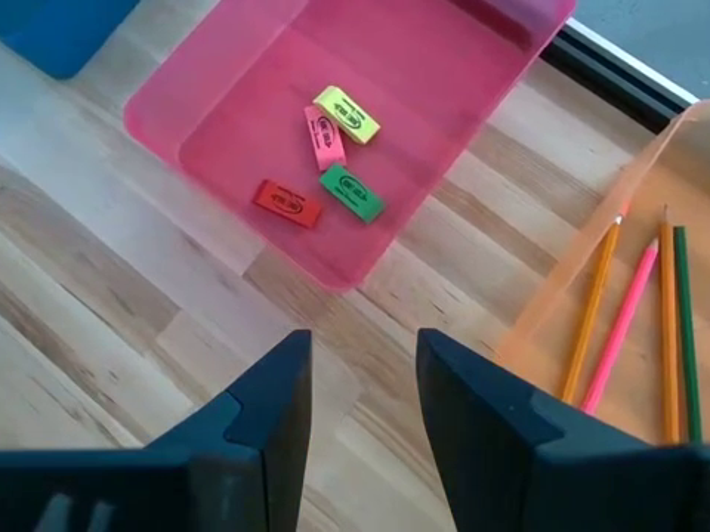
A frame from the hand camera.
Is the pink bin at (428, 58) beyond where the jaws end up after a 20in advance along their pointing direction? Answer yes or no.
No.

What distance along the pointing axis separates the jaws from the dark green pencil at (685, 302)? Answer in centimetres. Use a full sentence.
The approach-axis offset between the TCP and the dark green pencil at (685, 302) is 20.5cm.

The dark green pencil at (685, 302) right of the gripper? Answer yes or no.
Yes.

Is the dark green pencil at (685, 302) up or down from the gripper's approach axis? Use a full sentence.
To aim directly at the dark green pencil at (685, 302), the end effector must shift, in its own frame, down.

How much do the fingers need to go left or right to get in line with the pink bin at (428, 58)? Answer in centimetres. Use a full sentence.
Seen from the wrist camera, the pink bin at (428, 58) is offset from the fingertips by 6.9cm right.

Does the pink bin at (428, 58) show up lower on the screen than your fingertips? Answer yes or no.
No.

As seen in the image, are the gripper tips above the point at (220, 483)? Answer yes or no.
Yes.

